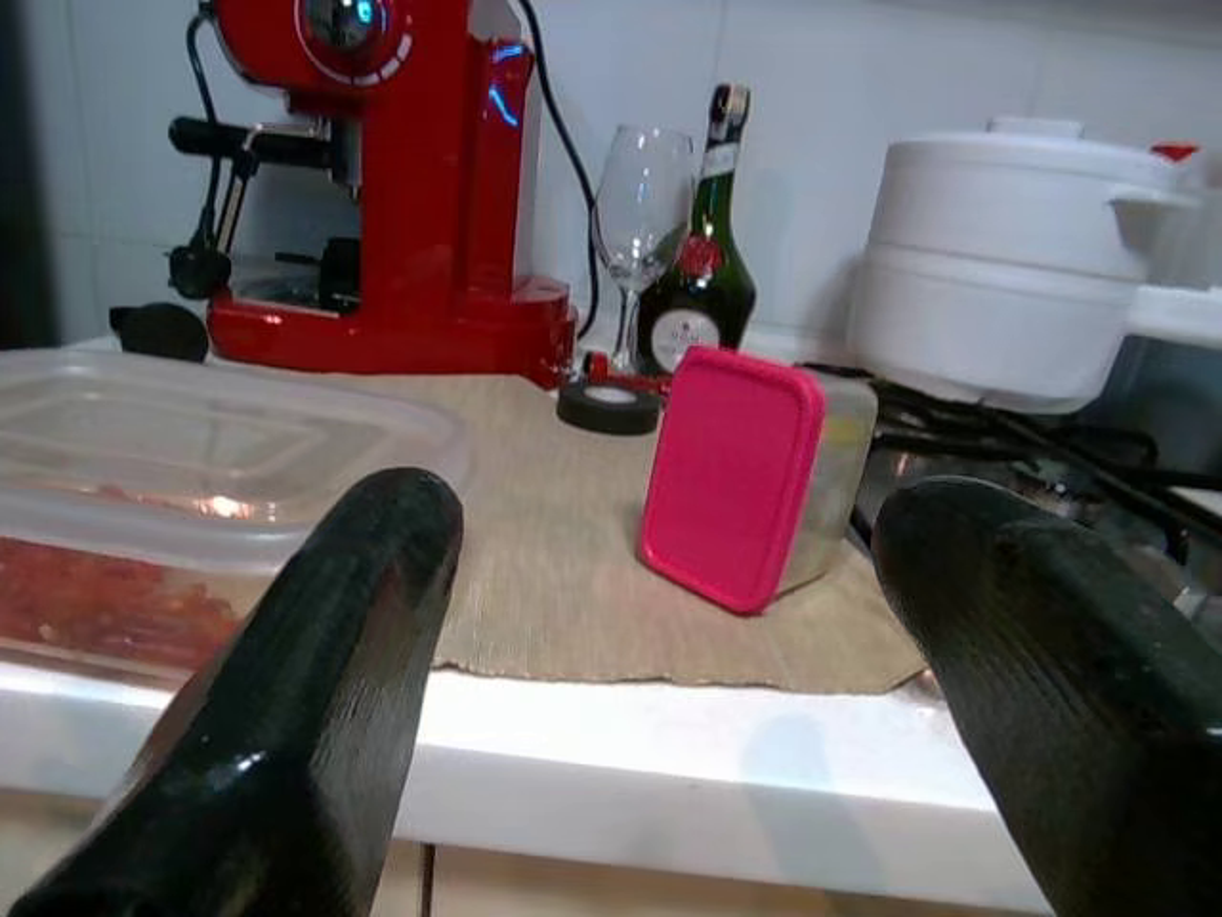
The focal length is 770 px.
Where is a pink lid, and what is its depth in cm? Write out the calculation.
Position in the image: (745, 415)
Edge pixels: (701, 593), (760, 360)
Size in pixels = sqrt((760 - 701)^2 + (593 - 360)^2) = 240 px
Actual size: about 9.4 cm
Depth = focal length * actual size / size in pixels = 770 * 9.4 / 240 = 30.2 cm
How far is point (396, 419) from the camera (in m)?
0.303
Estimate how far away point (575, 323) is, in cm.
63.3
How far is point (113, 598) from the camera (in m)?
0.198
